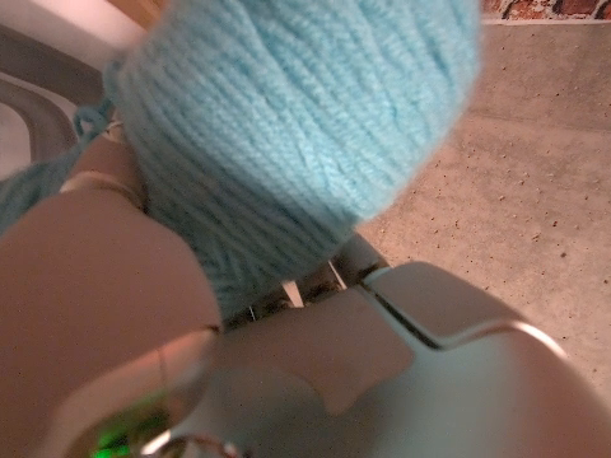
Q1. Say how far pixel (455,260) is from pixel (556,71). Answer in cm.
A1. Approximately 38.3 centimetres.

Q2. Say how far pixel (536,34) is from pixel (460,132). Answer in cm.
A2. Approximately 21.1 centimetres.

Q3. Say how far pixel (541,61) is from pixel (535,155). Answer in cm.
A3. Approximately 17.4 centimetres.

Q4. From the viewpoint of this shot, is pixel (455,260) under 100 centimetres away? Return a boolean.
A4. True

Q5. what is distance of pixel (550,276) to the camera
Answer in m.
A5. 0.614 metres.

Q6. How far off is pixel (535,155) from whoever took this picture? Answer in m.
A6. Close to 0.635 metres.

